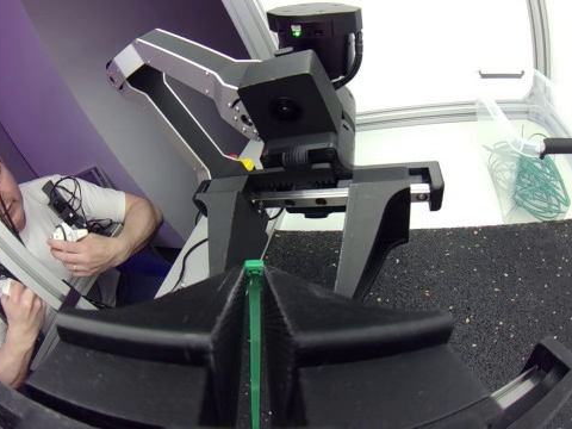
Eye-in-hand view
The point at (x=410, y=79) — depth in inches? Roughly is fine.
22 inches
From the camera's point of view, which is nearer: the point at (x=261, y=142) or the point at (x=474, y=271)?
The point at (x=474, y=271)
The point at (x=143, y=120) — depth in inches? Roughly is fine.
49 inches
Camera-to-point at (x=286, y=247) range in inches? Roughly is fine.
19 inches
Which is nearer to the camera, would you say: the point at (x=453, y=215) or the point at (x=56, y=76)?
The point at (x=453, y=215)
